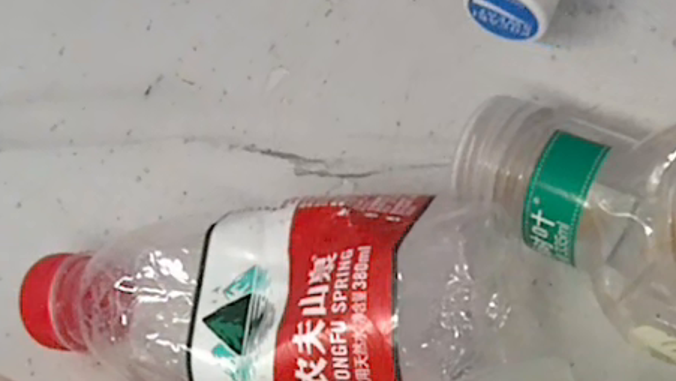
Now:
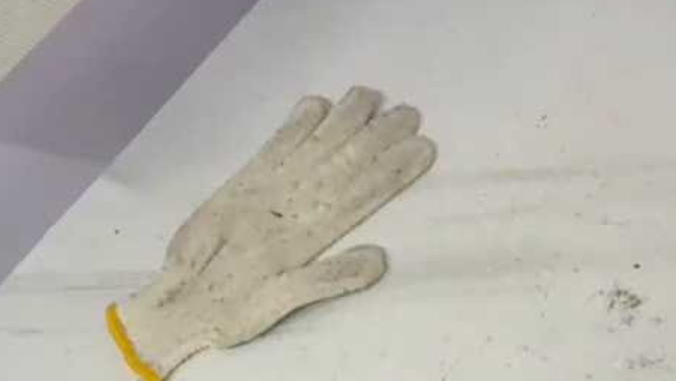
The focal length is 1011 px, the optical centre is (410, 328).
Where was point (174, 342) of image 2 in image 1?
out of view
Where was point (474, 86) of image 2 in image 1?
out of view
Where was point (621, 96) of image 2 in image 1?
out of view
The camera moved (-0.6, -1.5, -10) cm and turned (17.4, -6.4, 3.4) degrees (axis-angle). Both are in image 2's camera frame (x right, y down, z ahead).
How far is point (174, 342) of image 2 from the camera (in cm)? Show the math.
Same point in image 1: out of view, so can't triangulate
Depth ≈ 58.3 cm
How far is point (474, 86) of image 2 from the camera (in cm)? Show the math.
Same point in image 1: out of view, so can't triangulate
Depth ≈ 62.7 cm
